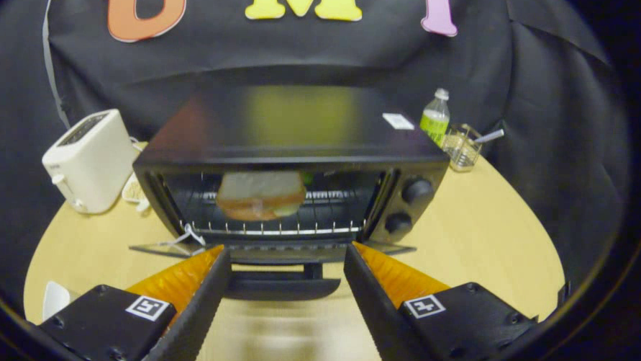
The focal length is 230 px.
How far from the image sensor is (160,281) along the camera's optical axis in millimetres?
84

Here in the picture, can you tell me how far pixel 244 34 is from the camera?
50.0 centimetres

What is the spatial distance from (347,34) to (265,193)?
615 millimetres

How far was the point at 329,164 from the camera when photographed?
0.197 meters

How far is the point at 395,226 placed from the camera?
0.852ft

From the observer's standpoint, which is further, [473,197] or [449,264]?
[473,197]

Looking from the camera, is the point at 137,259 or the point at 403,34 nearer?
the point at 137,259

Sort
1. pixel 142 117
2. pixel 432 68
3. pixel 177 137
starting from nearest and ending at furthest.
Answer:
pixel 177 137 → pixel 142 117 → pixel 432 68

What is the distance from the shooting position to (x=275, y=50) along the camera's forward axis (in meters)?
0.555

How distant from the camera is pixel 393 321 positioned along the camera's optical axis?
2.84 inches

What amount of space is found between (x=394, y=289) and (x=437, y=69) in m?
0.864

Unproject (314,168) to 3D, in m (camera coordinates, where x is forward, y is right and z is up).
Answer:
(0.197, -0.005, 0.012)

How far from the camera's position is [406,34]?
574 mm

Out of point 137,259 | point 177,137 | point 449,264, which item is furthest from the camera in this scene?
point 449,264

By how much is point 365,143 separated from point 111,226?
0.451 m

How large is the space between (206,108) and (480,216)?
1.796 feet

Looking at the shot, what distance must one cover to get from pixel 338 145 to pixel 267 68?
0.521 m

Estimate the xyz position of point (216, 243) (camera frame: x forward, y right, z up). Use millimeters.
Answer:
(276, -134, -99)

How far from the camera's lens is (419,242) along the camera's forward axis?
1.131 ft

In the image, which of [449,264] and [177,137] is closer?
[177,137]

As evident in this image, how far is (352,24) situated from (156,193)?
70.8 cm

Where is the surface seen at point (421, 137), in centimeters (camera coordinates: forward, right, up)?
(24.4, 11.7, 5.3)

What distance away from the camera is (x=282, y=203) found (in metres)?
0.269
